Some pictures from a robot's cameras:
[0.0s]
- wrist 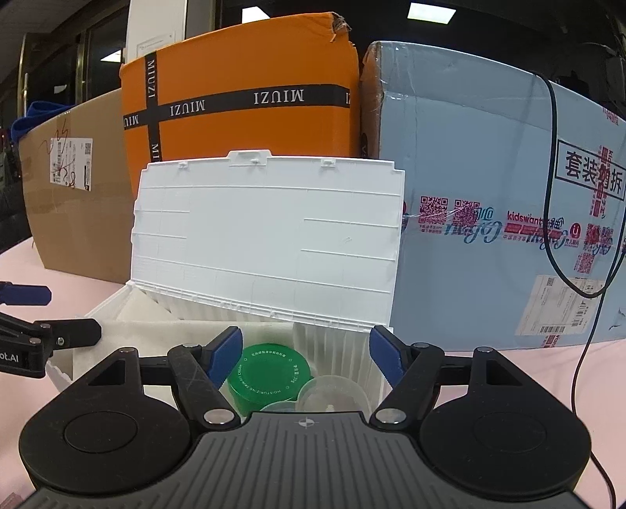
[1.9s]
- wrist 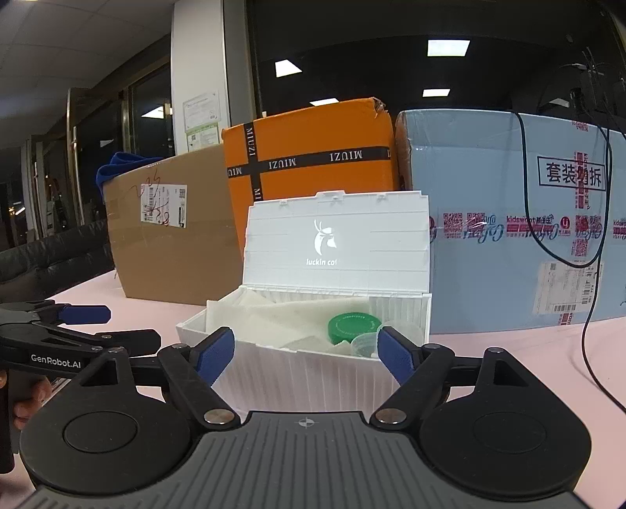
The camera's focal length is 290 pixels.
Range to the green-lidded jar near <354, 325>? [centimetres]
25.5 cm
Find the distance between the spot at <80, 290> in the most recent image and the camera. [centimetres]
73.2 cm
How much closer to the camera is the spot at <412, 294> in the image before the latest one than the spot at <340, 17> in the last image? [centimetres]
193.6 cm
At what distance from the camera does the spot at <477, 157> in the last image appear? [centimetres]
28.0 cm
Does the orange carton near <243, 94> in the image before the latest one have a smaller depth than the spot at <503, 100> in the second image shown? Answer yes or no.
yes
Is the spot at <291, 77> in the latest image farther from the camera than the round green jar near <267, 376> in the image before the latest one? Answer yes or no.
yes
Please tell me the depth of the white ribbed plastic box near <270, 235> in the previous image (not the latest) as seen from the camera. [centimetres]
18.7 cm
